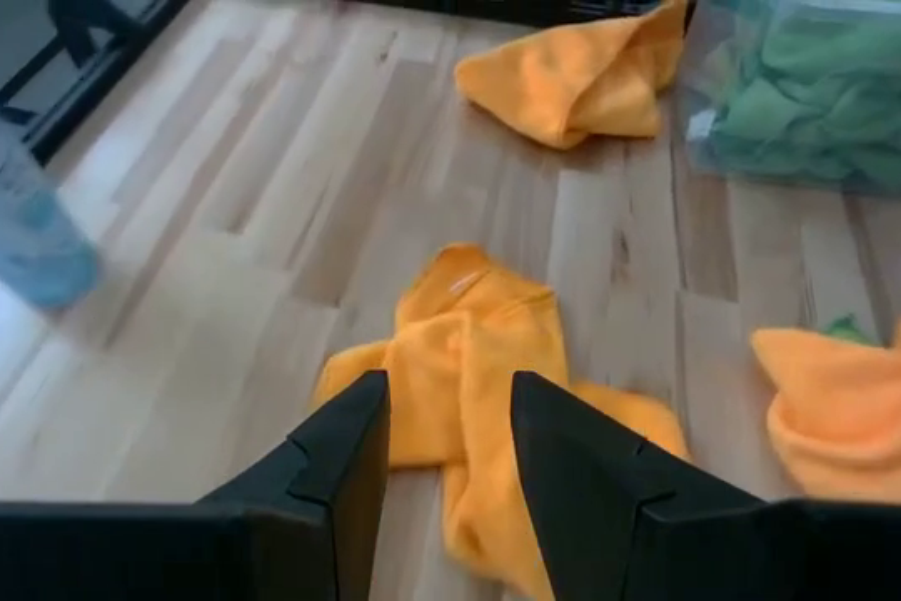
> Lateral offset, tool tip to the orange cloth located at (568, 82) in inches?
right 4.7 inches
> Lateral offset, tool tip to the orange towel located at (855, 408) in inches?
right 8.8 inches
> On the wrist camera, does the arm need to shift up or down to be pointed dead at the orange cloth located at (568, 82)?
up
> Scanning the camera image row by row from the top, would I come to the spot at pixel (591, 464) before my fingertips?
no
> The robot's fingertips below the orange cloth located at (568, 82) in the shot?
yes
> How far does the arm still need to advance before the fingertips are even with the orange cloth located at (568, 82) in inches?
15.0 inches
